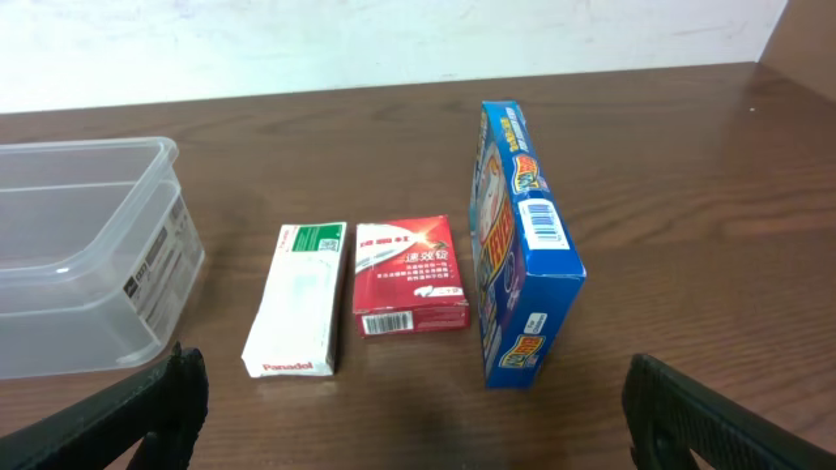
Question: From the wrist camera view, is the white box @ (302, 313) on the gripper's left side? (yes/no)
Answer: Yes

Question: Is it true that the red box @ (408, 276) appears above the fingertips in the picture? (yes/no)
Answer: Yes.

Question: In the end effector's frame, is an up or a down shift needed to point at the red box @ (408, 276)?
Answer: In the gripper's own frame, the vertical direction toward the red box @ (408, 276) is down.

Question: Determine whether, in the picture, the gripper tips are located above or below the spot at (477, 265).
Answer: In the picture, the gripper tips are below the spot at (477, 265).

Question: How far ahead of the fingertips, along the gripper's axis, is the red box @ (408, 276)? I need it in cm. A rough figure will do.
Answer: Approximately 17 cm.

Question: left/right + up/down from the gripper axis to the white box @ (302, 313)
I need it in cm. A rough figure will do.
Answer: The gripper should go 7 cm left and 9 cm down.

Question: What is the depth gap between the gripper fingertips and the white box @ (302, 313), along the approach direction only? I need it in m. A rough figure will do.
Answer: 0.15 m from the fingertips.

